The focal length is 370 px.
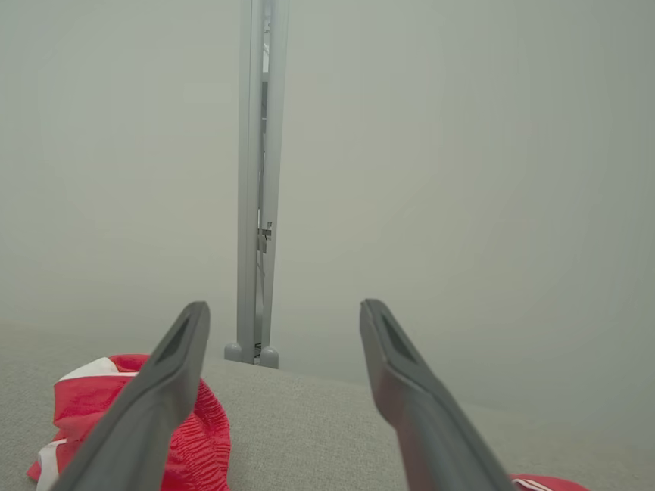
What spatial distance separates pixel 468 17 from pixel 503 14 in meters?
0.05

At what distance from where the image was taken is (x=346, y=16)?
0.60 metres

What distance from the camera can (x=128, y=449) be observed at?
61 mm

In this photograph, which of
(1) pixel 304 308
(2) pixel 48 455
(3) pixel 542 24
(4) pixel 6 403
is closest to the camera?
(2) pixel 48 455

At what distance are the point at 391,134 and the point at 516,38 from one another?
0.21 metres

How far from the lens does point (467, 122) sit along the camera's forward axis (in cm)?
60.1

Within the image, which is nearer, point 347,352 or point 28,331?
point 28,331

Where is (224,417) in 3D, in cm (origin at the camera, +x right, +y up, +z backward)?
(-8.1, -13.6, -28.7)

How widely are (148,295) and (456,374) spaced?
2.021 feet

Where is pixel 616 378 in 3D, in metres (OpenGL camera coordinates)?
(0.455, -0.212, -0.638)

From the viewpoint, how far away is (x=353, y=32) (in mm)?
601

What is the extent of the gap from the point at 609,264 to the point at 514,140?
234 mm

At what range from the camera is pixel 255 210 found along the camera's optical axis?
68.5 centimetres

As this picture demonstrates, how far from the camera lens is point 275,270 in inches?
27.81

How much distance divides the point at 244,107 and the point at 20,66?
1.606ft

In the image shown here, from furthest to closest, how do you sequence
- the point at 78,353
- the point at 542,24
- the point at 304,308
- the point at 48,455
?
the point at 304,308, the point at 542,24, the point at 78,353, the point at 48,455

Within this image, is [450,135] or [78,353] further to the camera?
[450,135]

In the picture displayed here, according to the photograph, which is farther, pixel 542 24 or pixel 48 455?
pixel 542 24

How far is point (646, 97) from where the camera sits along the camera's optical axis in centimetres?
55.3

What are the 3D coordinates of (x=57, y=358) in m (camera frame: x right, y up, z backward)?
(-0.326, -0.139, -0.411)

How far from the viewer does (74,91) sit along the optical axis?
671 mm

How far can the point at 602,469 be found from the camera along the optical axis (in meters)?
0.35

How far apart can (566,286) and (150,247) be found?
737mm
